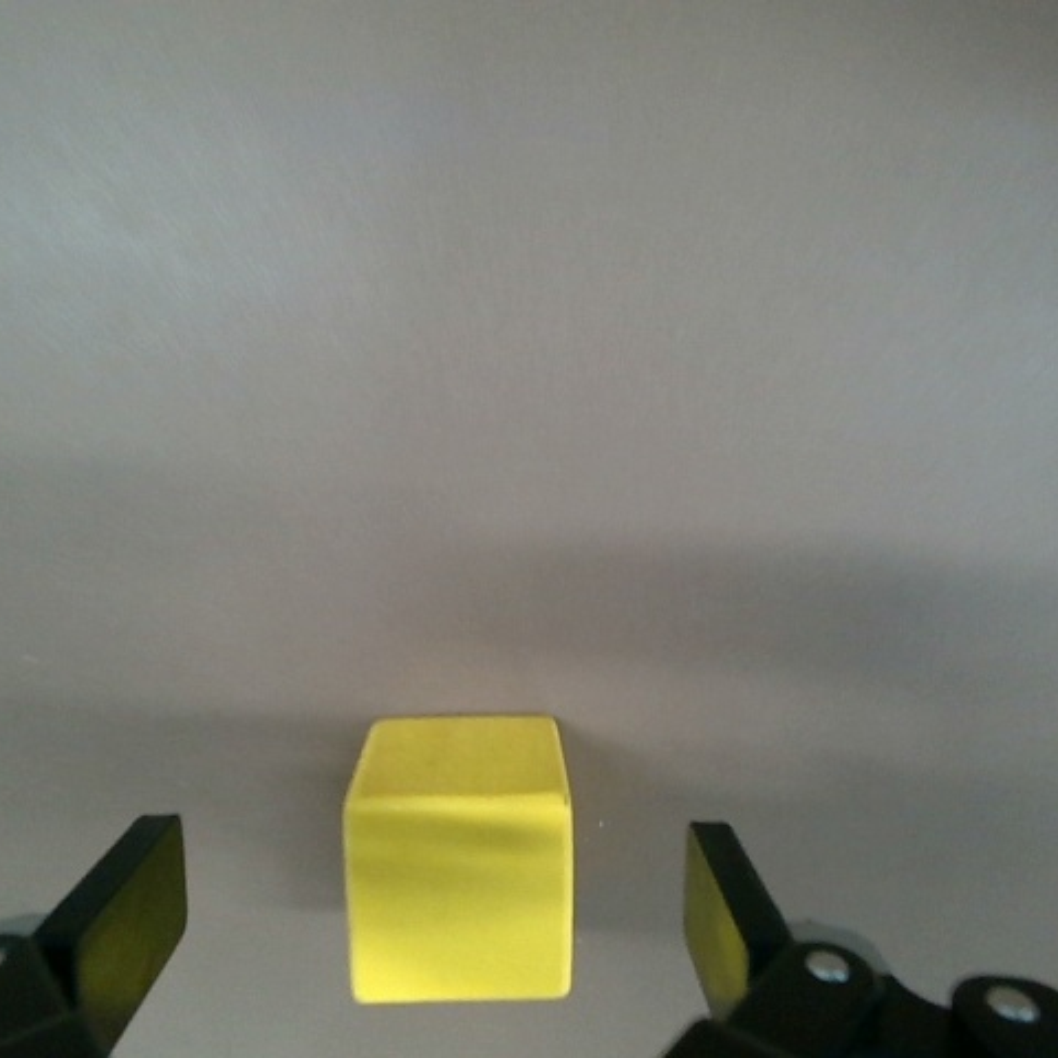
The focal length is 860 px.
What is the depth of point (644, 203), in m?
0.206
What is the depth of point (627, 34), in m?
0.200
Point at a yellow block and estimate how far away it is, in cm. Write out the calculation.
Position in the image: (457, 856)
Endpoints: (455, 718), (462, 1002)
Size in pixels = √((462 - 455)² + (1002 - 718)²) = 284 px
Actual size ≈ 6.5 cm
Depth = focal length · actual size / size in pixels = 860 · 6.5 / 284 = 19.7 cm
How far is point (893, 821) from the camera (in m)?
0.230
